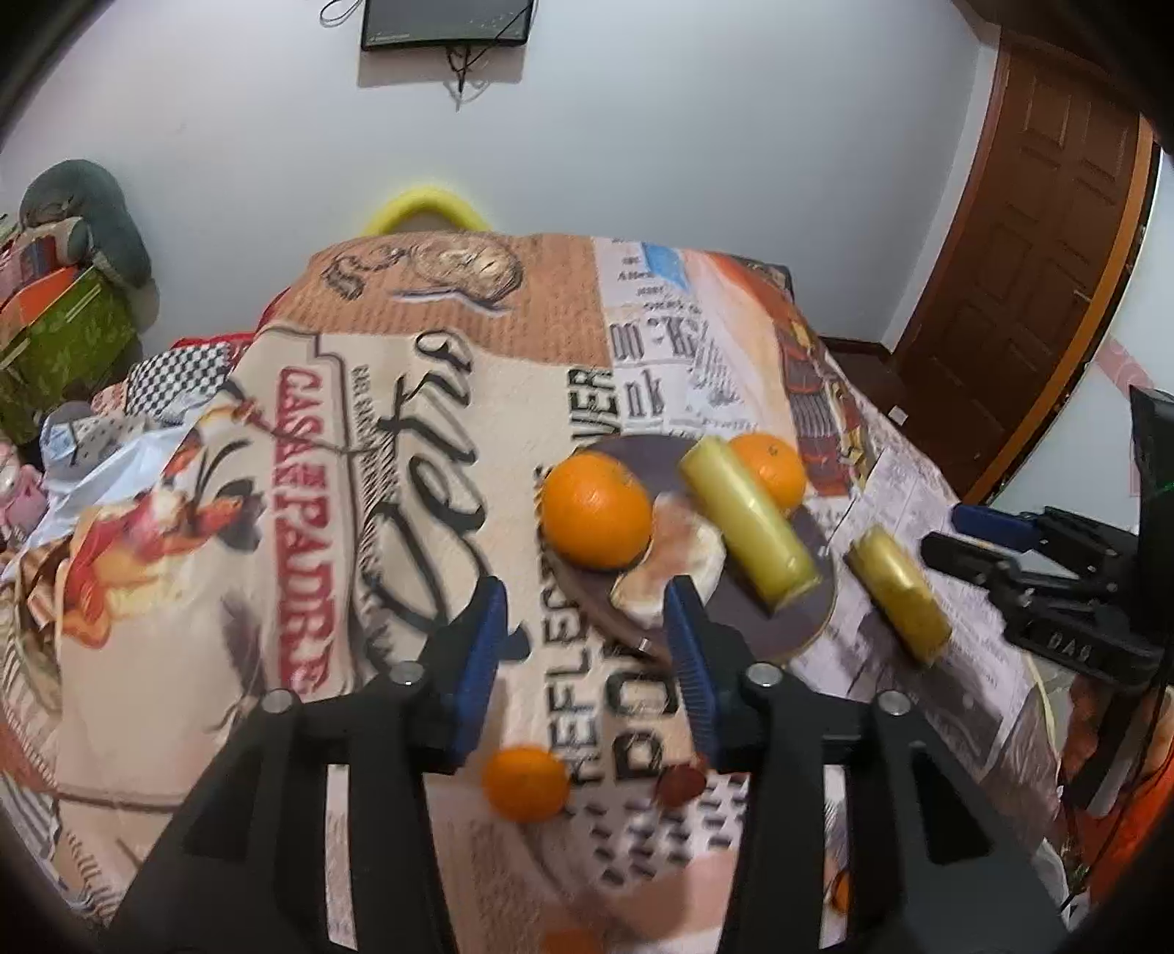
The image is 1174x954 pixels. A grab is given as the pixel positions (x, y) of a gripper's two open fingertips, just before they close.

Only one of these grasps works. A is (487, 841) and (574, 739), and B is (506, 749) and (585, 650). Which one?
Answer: A

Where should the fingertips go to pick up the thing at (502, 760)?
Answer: [[460, 771], [591, 795]]

